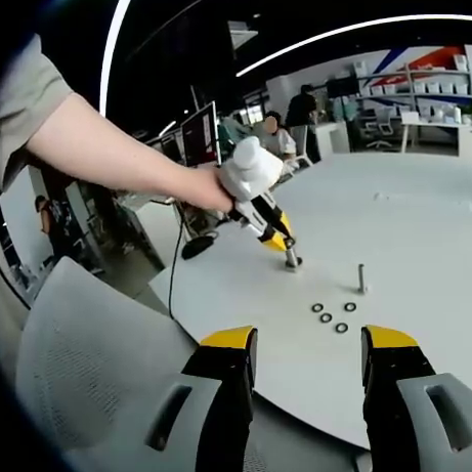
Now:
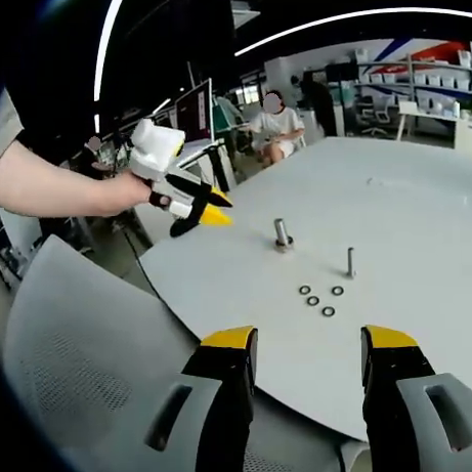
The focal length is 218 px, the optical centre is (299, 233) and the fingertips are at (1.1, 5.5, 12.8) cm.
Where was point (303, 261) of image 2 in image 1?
[314, 280]
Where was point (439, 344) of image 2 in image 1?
[448, 353]
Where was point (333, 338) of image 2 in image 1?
[344, 353]
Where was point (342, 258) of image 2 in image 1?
[353, 275]
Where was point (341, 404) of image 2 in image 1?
[348, 416]
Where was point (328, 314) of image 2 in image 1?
[341, 330]
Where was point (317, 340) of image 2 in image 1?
[328, 356]
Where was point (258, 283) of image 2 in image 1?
[270, 303]
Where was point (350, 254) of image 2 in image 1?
[361, 270]
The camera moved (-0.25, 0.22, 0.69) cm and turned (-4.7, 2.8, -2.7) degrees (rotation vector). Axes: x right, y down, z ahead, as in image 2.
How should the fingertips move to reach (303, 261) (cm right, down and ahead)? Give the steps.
Same point in image 1: (314, 280)
Lens distortion: small
With the camera's turn undone = (314, 280) rotated by (4.7, -2.8, 2.7) degrees = (301, 262)
Parallax in x = 301 − 303 = -2 px, too small to triangulate
Depth by eye ≈ 39.0 cm
Right of the camera = (x − centre x) × depth ÷ focal length = (303 − 299) × 39.0 ÷ 218 = 0.7 cm
Down from the camera = (y − centre y) × depth ÷ focal length = (261 − 233) × 39.0 ÷ 218 = 5.0 cm
From the fingertips = (right, down, depth) − fingertips = (0.7, 5.0, 39.0) − (1.1, 5.5, 12.8) = (-0.4, -0.5, 26.2) cm
Would closing now pinch that exact spot? no
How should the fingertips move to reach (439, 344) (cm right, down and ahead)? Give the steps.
Same point in image 1: (448, 353)
Lens distortion: too large to triangulate
Depth by eye ≈ 21.2 cm
Right of the camera ≈ 18.3 cm
Down from the camera ≈ 14.5 cm
From the fingertips = (right, down, depth) − fingertips = (18.3, 14.5, 21.2) − (1.1, 5.5, 12.8) = (17.2, 9.0, 8.4) cm
Would closing now pinch that exact spot? no
